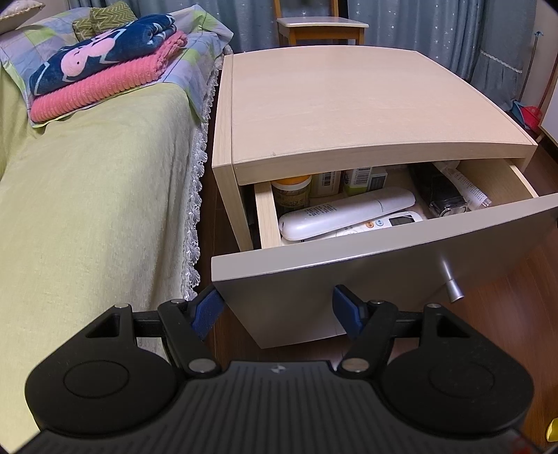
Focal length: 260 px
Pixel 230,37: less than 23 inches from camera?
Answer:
No.
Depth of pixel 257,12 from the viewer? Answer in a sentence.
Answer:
In this image, the depth of pixel 257,12 is roughly 43.1 inches.
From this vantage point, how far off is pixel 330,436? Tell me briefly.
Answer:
The camera depth at pixel 330,436 is 1.5 inches.
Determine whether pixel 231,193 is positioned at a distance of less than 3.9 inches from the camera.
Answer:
No.
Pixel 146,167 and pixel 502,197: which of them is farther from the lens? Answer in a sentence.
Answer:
Depth comparison of pixel 146,167 and pixel 502,197: the farther is pixel 146,167.
